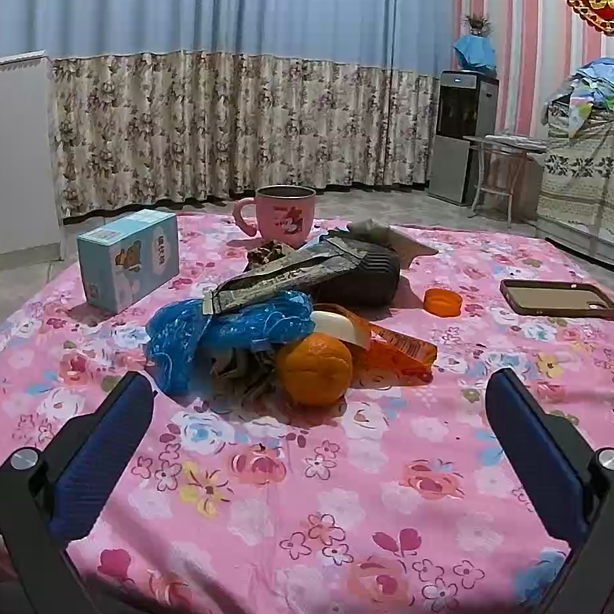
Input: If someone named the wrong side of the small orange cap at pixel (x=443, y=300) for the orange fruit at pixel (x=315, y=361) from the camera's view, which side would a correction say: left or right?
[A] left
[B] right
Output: A
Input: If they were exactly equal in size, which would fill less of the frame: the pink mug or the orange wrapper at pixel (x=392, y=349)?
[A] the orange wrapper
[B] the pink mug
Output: B
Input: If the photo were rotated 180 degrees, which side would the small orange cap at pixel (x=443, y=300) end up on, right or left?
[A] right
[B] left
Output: B
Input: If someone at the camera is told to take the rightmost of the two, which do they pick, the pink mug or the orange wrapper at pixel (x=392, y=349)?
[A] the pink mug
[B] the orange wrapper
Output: B
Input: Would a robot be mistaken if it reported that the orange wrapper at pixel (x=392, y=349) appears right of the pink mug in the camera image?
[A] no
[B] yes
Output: A
